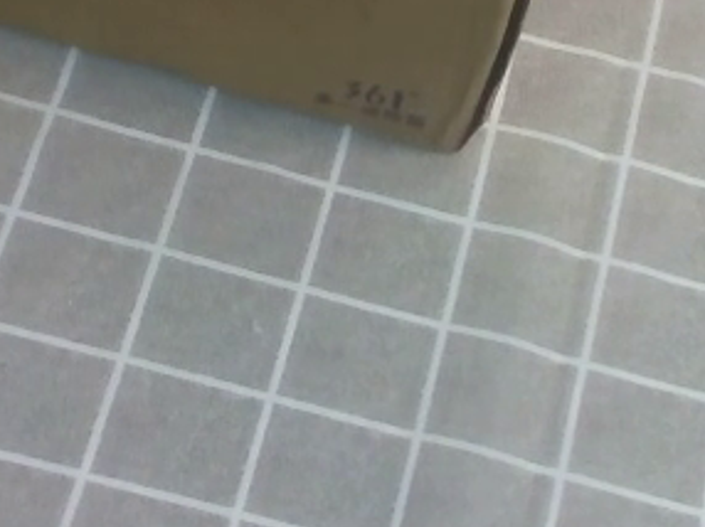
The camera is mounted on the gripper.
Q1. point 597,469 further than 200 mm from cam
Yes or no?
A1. Yes

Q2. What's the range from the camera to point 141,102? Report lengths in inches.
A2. 19.9

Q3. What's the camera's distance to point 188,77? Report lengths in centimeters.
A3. 50.7

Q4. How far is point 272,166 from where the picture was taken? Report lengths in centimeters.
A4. 50.0

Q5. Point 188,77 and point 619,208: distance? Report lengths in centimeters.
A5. 15.4

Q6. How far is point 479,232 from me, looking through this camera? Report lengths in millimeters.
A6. 498

